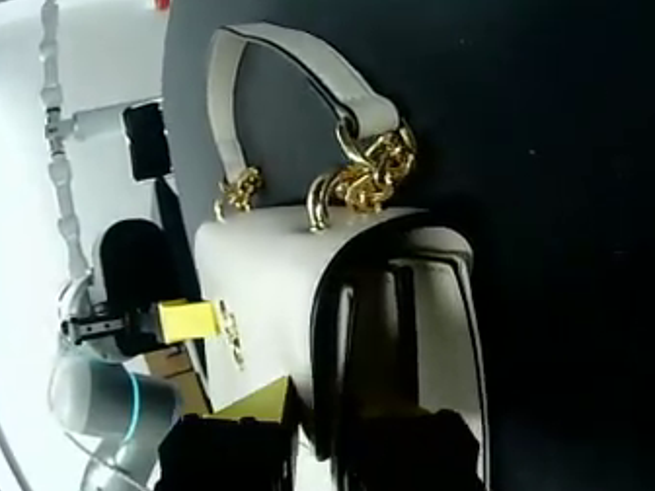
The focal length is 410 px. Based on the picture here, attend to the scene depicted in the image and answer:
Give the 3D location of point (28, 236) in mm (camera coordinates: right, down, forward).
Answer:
(-2036, -31, 2278)

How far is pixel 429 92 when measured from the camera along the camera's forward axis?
0.338ft

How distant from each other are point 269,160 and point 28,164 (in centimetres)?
295.9

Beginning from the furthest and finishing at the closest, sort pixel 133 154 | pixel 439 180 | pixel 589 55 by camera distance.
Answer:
pixel 133 154, pixel 439 180, pixel 589 55

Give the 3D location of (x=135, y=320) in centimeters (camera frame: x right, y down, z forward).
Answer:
(-15.9, 6.4, 31.4)

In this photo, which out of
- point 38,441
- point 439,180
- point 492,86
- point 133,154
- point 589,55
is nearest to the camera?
point 589,55

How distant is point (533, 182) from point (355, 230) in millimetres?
46

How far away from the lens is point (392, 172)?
11.2 centimetres

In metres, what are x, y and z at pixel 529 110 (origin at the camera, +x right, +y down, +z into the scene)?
(0.044, -0.028, 0.078)

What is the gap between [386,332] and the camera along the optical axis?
103 millimetres

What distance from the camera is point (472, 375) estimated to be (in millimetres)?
106

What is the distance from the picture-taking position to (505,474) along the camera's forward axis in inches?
4.25

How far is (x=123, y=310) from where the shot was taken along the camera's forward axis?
1.054 ft

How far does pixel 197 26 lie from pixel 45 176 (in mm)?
2760

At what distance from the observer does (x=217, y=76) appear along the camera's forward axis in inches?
9.33

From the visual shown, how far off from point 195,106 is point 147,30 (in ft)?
10.623

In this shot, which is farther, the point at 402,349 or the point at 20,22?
the point at 20,22

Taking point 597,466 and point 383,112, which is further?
point 383,112

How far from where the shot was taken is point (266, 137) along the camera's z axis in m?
0.221

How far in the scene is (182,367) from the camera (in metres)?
2.419

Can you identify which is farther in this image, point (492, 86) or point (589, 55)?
point (492, 86)

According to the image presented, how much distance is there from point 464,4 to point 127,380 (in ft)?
1.604

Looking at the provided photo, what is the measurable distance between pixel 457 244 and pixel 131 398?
0.447 meters
